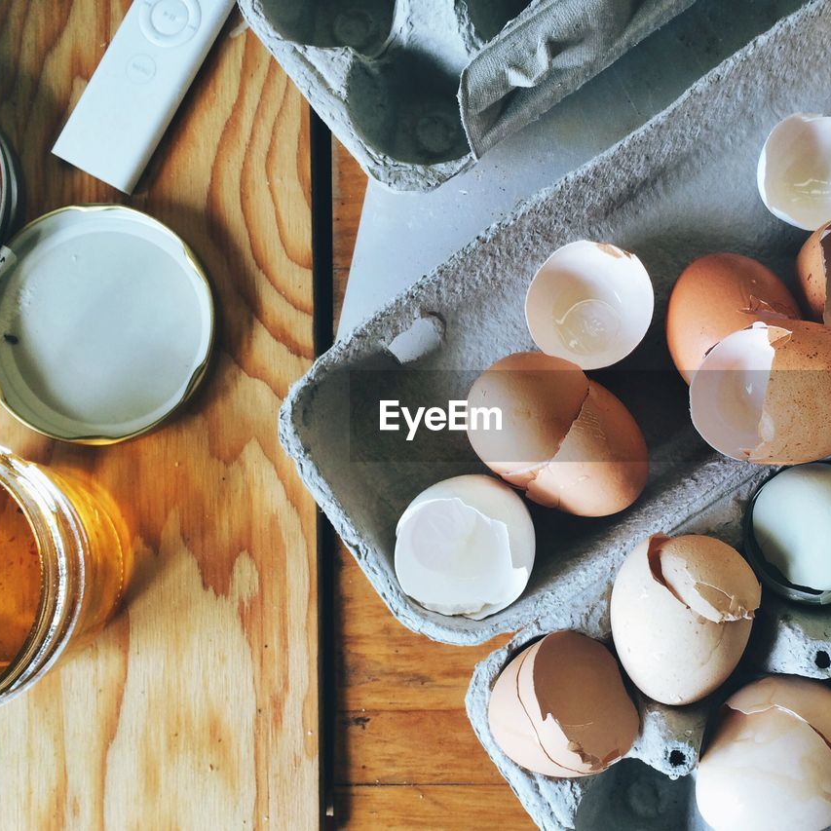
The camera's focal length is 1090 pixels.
would the gold-rimmed lid at (95,324) be more than 20 cm across No
Which of these two is further from the camera: the cracked eggshell at (786,394), the gold-rimmed lid at (95,324)? The gold-rimmed lid
